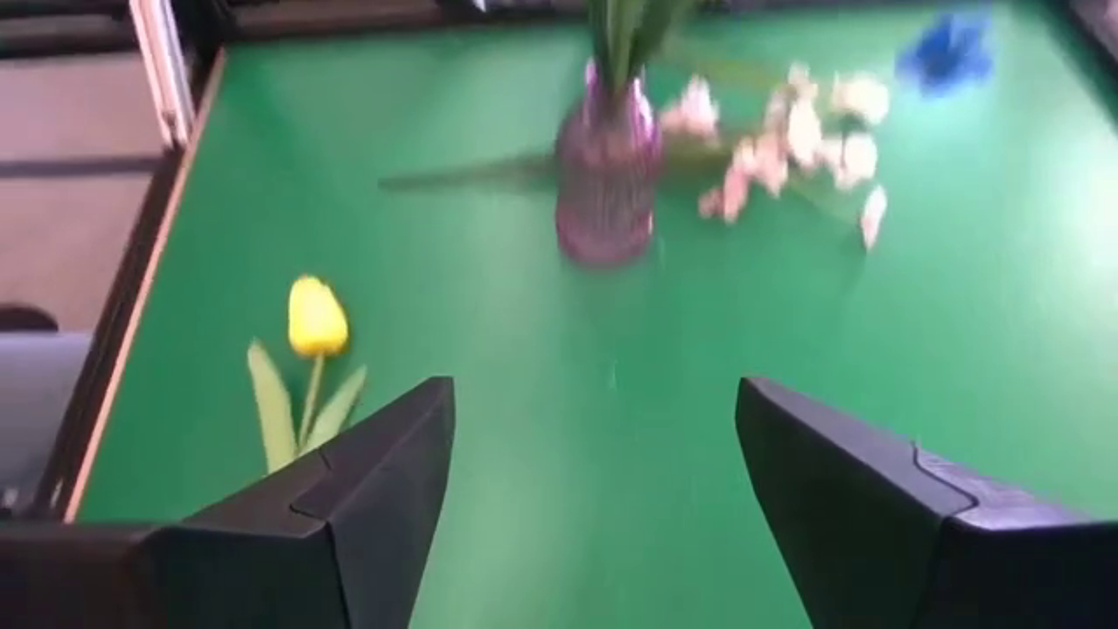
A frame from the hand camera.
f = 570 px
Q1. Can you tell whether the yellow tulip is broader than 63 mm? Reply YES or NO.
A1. NO

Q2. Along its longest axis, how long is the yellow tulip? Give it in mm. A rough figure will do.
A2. 45 mm

